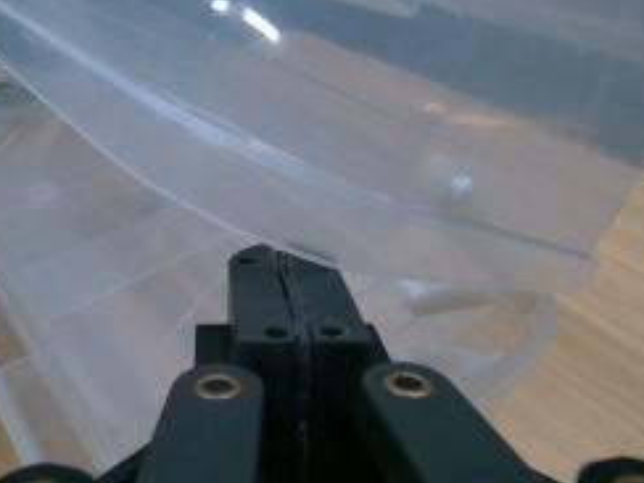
Give me the range from the camera to point (333, 407). Answer in mm. -> about 81 mm
Can you tell me whether point (605, 336) or point (193, 410) is closer to the camera? -> point (193, 410)
Estimate the distance between the camera and point (315, 318). Answer in mm. -> about 86 mm
